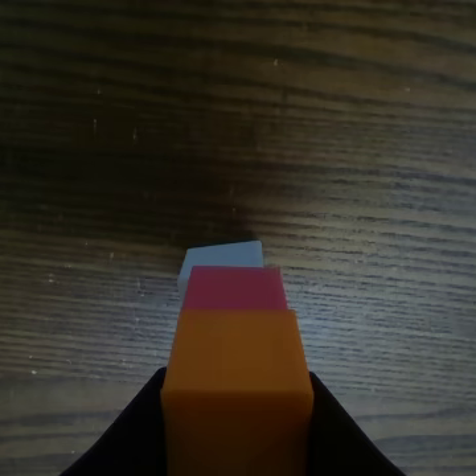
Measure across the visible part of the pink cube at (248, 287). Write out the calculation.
Physical size ≈ 2.5 cm
Edge pixels: (187, 286), (283, 288)
Size in the image = sqrt((283 - 187)^2 + (288 - 286)^2) = 96 px
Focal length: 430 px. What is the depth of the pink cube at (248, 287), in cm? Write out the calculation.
Depth = focal length * physical size / size in the image = 430 * 2.5 / 96 = 11.2 cm
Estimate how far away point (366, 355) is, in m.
0.164
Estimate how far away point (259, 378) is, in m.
0.078
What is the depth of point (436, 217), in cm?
14.6
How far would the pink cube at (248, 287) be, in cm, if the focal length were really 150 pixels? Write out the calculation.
Depth = focal length * physical size / size in the image = 150 * 2.5 / 96 = 3.9 cm
